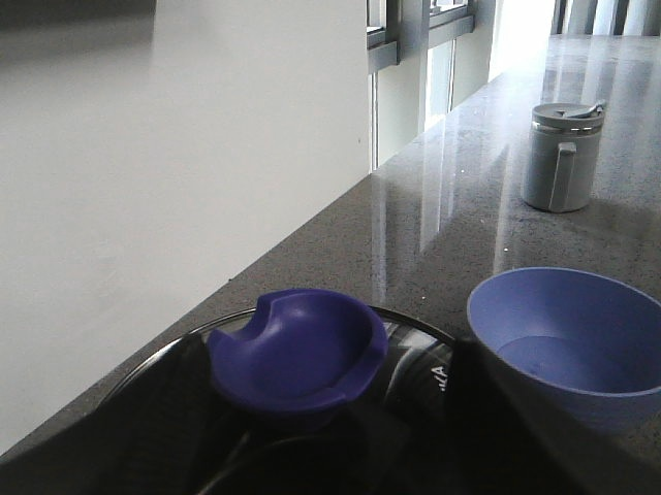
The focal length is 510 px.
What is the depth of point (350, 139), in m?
0.737
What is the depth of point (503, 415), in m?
0.085
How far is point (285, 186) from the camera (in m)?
0.612
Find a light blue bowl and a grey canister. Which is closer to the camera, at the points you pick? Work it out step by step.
Light blue bowl: pixel (570, 337), depth ≈ 43.4 cm
Grey canister: pixel (565, 133), depth ≈ 62.3 cm
Comparison: 43.4 < 62.3
Closer: light blue bowl
